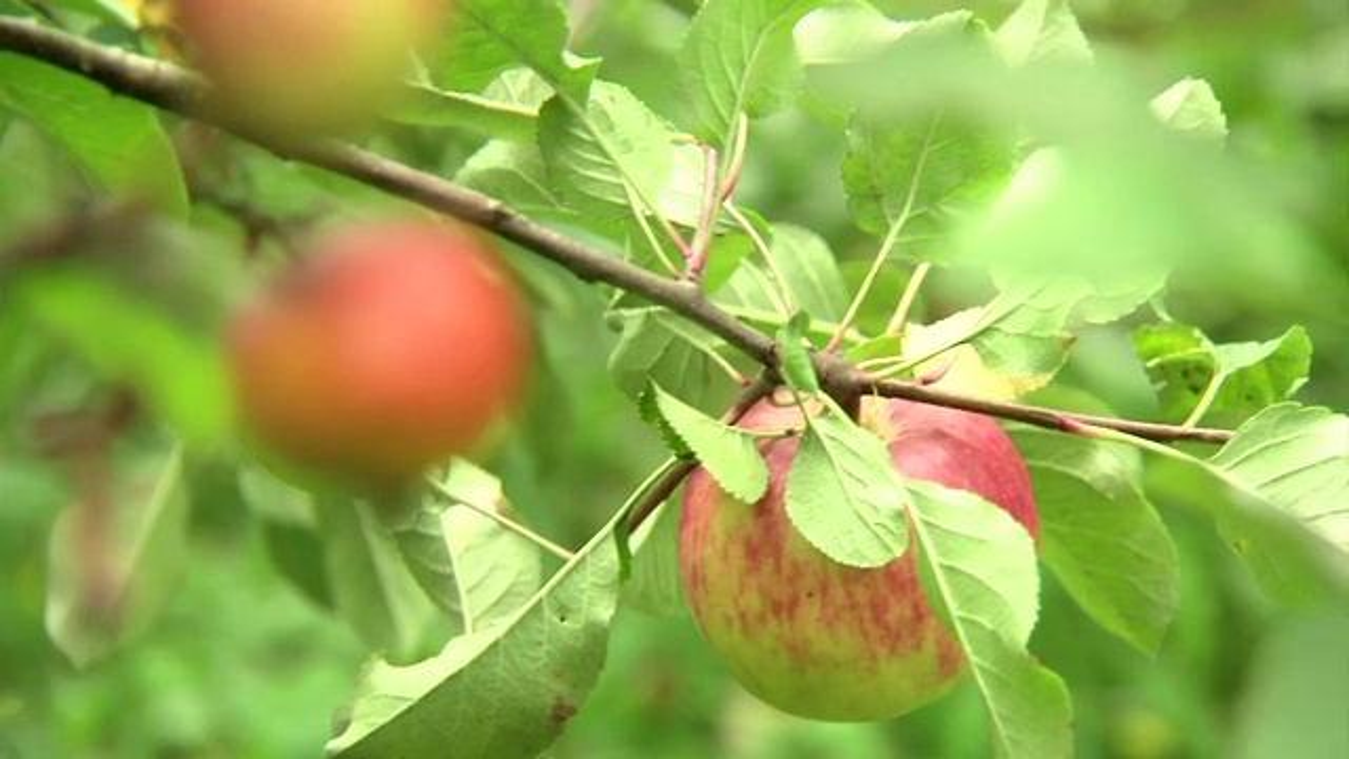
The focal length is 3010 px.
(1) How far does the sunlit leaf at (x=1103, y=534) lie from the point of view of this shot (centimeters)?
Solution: about 63.4 cm
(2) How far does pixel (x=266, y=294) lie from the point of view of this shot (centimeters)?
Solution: about 37.4 cm
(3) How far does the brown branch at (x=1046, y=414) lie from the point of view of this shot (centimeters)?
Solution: about 58.1 cm
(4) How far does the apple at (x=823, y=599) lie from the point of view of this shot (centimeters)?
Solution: about 59.6 cm
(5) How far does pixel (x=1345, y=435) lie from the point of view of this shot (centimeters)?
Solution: about 57.8 cm
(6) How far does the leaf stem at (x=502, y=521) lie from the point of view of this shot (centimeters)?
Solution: about 63.3 cm
